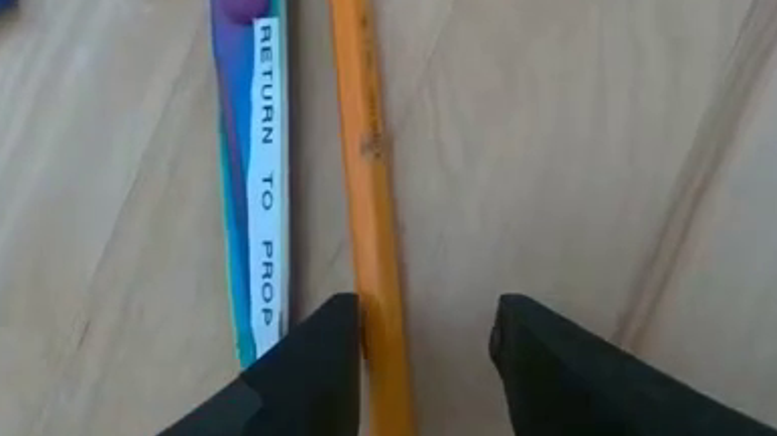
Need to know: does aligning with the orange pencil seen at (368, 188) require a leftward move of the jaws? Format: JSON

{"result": true}

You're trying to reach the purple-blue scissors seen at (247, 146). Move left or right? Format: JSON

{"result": "left"}

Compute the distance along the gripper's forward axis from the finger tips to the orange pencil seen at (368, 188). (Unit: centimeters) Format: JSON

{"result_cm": 1.1}

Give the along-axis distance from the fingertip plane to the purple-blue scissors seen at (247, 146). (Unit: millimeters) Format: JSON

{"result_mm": 17}

